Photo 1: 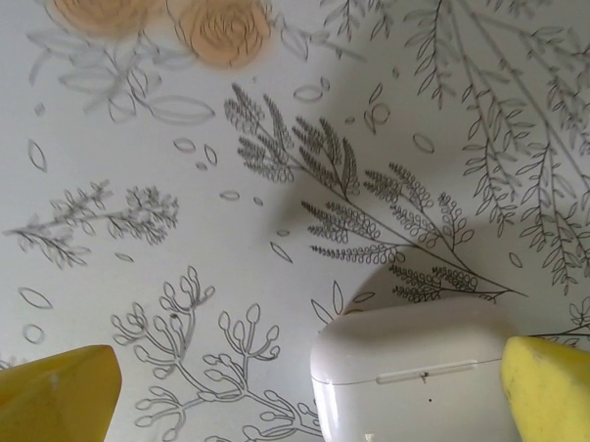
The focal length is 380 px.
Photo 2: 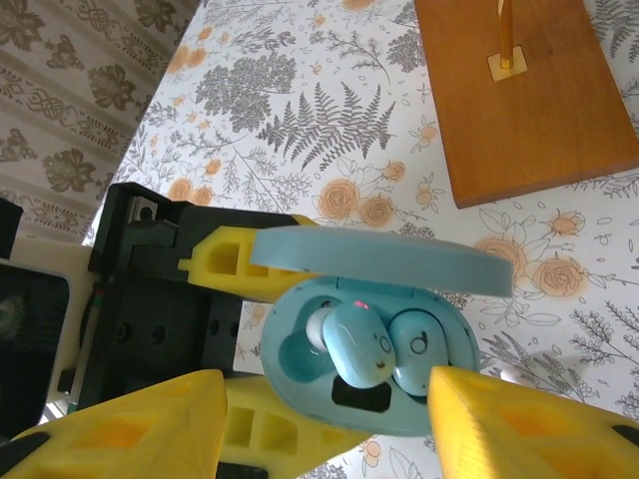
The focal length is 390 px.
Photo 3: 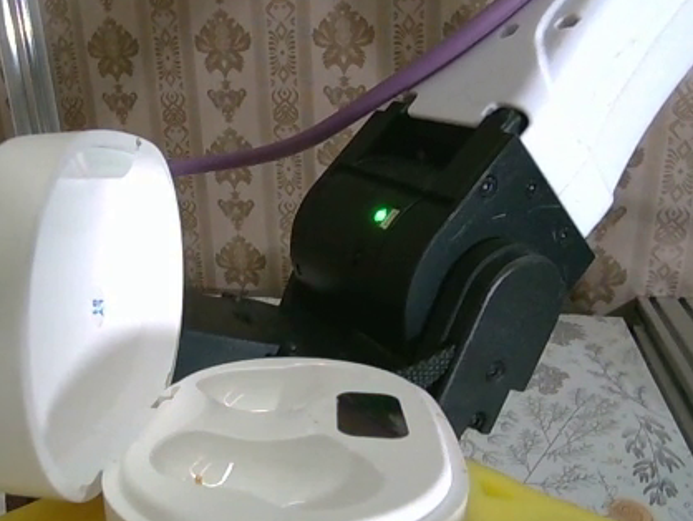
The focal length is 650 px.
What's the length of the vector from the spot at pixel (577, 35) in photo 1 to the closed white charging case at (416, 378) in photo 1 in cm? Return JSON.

{"estimate_cm": 12}

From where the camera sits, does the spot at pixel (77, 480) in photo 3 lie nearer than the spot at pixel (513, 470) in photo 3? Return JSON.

{"estimate": true}

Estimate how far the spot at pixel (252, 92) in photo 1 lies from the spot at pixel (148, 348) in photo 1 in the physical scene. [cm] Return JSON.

{"estimate_cm": 9}

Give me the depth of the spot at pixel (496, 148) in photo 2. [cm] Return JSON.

{"estimate_cm": 29}

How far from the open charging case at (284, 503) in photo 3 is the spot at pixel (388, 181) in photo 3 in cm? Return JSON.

{"estimate_cm": 15}

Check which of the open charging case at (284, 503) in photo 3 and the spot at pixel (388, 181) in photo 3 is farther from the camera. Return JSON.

{"estimate": "spot at pixel (388, 181) in photo 3"}

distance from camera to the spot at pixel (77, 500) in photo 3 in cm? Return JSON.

{"estimate_cm": 6}

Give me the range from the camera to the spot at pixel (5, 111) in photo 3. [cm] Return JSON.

{"estimate_cm": 76}

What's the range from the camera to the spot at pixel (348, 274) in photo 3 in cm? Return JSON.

{"estimate_cm": 19}

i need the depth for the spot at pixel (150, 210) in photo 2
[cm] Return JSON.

{"estimate_cm": 16}

